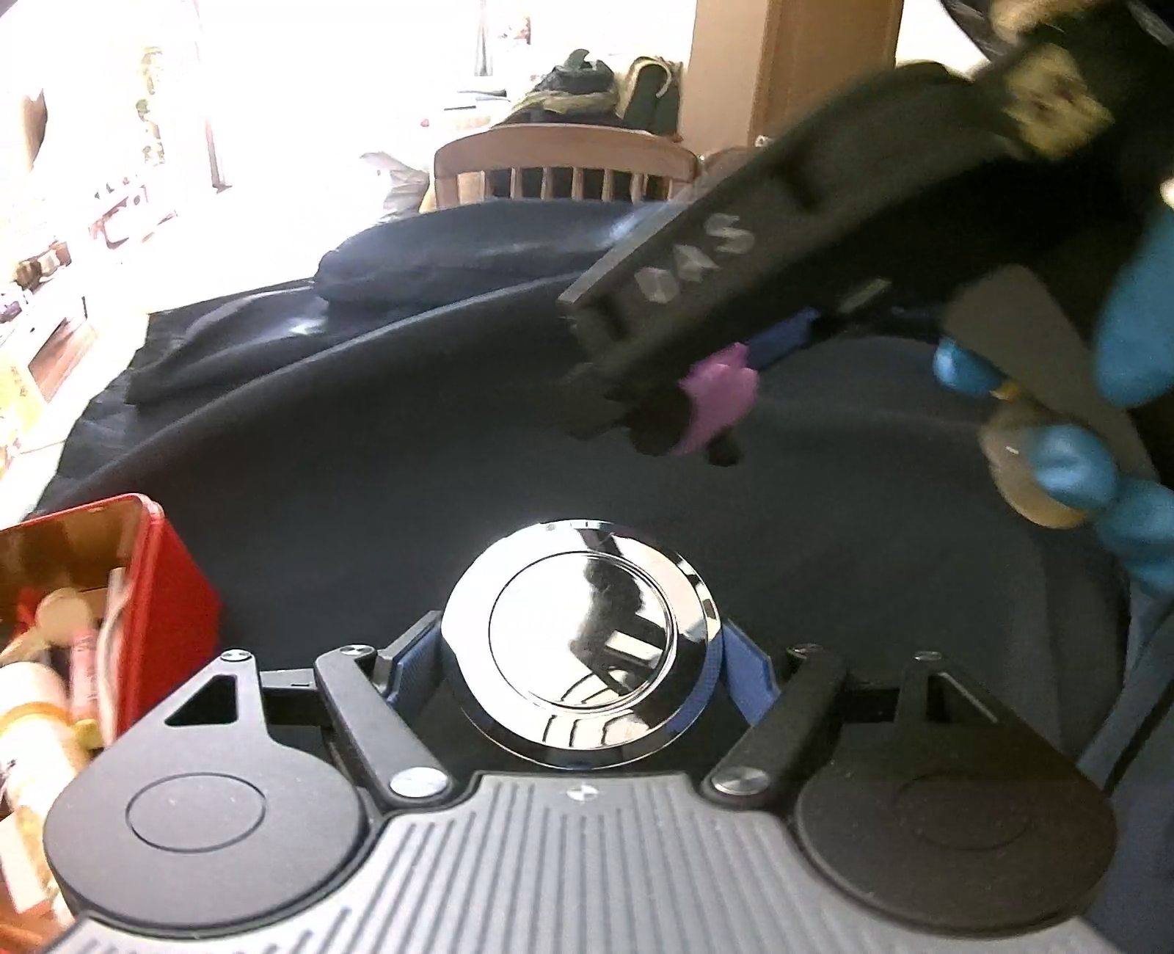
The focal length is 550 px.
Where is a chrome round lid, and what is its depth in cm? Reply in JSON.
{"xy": [580, 634], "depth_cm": 13.5}
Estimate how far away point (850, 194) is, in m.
0.063
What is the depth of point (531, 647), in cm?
13.2
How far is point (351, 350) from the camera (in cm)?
25.3
